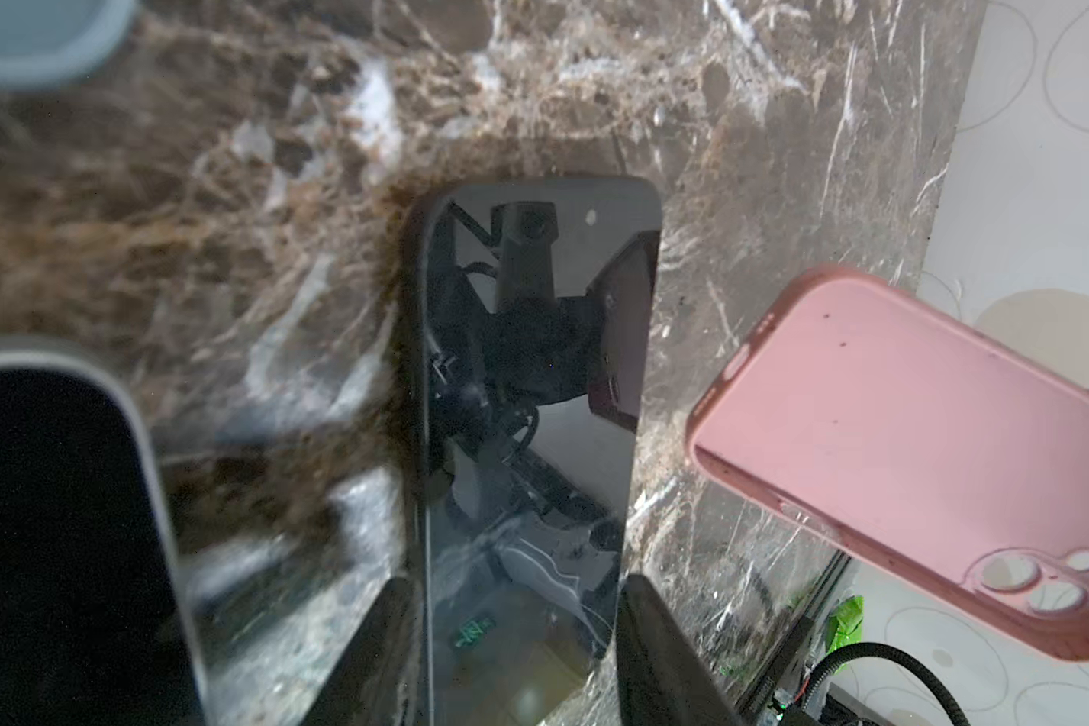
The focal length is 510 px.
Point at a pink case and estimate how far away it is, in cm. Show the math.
Pixel: (874, 422)
Edge pixels: (909, 582), (1025, 360)
Size in pixels = sqrt((1025 - 909)^2 + (582 - 360)^2) = 250 px
Physical size ≈ 8.0 cm
Depth = focal length * physical size / size in pixels = 510 * 8.0 / 250 = 16.3 cm
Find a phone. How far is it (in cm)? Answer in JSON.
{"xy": [533, 256], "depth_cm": 10.4}
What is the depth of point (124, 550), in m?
0.064
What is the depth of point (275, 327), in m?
0.082
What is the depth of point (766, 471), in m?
0.170
